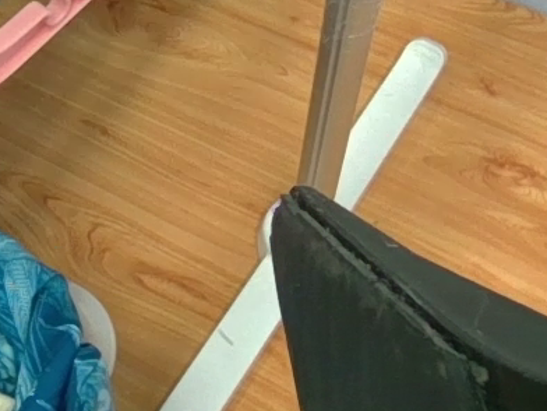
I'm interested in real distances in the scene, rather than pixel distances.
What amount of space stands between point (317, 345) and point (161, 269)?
1.588 ft

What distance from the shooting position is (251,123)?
2.186 ft

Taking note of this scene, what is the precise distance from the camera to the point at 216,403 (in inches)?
21.63

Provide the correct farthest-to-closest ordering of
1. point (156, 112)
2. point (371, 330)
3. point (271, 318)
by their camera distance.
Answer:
point (156, 112) > point (271, 318) > point (371, 330)

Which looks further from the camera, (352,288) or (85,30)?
(85,30)

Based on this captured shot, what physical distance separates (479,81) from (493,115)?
0.030m

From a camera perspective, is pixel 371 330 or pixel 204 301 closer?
pixel 371 330

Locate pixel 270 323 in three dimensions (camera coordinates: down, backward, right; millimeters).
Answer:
(71, -576, -5)

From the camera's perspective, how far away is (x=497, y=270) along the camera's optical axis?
0.638m

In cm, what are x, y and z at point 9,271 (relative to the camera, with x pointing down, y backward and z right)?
(3.5, -44.5, -13.3)

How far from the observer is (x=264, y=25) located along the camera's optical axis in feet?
2.331

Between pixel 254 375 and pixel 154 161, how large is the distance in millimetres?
164

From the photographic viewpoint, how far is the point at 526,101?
706 mm

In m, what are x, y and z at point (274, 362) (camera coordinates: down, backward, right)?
(0.096, -0.586, -0.003)

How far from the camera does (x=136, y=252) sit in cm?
60.7

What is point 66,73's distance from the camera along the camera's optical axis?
2.188 ft

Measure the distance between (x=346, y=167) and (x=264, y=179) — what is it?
0.185 feet

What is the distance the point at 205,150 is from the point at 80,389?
0.865 ft

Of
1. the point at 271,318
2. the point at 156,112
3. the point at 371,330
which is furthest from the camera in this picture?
the point at 156,112

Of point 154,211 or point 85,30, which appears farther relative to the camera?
point 85,30

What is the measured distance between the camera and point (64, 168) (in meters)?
0.629

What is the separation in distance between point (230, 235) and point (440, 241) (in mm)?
138

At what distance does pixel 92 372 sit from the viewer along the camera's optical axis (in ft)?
1.416
